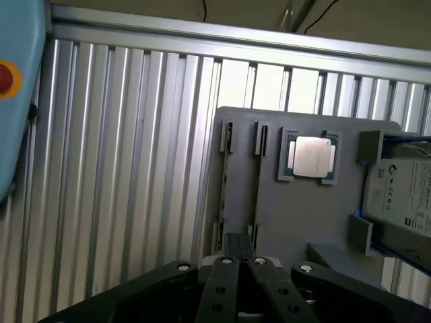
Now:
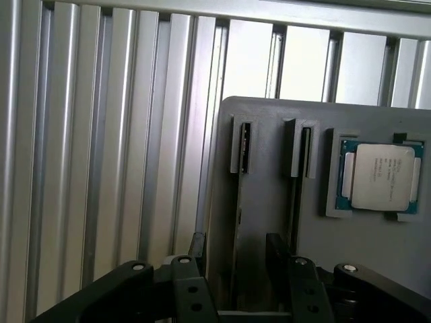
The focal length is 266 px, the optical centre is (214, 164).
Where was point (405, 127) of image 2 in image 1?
[326, 126]
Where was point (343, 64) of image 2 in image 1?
[292, 87]
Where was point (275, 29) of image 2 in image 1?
[251, 65]
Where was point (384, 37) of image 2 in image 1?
[317, 71]
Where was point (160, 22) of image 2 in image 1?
[179, 59]
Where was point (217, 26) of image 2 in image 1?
[214, 63]
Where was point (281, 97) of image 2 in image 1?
[253, 107]
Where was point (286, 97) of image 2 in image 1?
[256, 107]
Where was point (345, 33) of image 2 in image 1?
[293, 68]
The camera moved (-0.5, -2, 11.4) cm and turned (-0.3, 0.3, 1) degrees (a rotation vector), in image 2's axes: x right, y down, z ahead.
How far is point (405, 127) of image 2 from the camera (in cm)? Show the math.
Match in image 1: (326, 126)
Lens distortion: small
With the camera's turn undone = (326, 126) rotated by (0.3, -0.3, -1) degrees = (324, 123)
Shift in x = 324 − 405 = -81 px
Pixels from centre = 324 − 214 = 110 px
Depth = (focal length × move right − pixels from centre × move ahead) / shift = (266 × (-0.5) − 110 × 11.4) / (-81) = (-133 − 1254) / (-81) = -1387 / (-81) = 17.1 cm
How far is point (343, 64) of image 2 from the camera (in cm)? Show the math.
Match in image 1: (292, 87)
Lens distortion: small
With the camera's turn undone = (292, 87) rotated by (0.3, -0.3, -1) degrees = (289, 84)
Shift in x = 289 − 343 = -54 px
Pixels from centre = 289 − 214 = 75 px
Depth = (focal length × move right − pixels from centre × move ahead) / shift = (266 × (-0.5) − 75 × 11.4) / (-54) = (-133 − 855) / (-54) = -988 / (-54) = 18.3 cm
